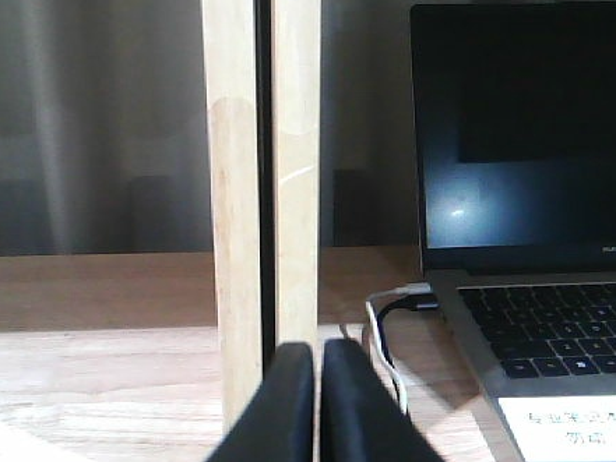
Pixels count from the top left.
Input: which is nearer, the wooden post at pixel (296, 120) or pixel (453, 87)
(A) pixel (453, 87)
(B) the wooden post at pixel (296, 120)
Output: B
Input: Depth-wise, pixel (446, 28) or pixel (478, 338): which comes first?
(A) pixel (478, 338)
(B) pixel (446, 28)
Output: A
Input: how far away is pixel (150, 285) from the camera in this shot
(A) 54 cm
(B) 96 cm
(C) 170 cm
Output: A
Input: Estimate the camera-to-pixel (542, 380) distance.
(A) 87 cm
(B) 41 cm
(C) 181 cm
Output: B
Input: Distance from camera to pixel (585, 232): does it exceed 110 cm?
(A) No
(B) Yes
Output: A
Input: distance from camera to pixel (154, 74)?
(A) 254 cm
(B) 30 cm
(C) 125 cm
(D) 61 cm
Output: D
